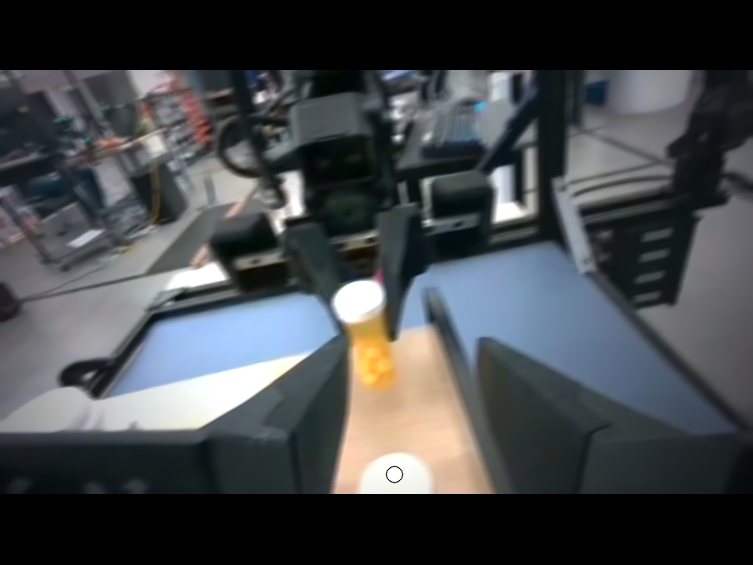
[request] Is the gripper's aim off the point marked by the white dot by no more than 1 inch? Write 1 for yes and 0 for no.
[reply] 0
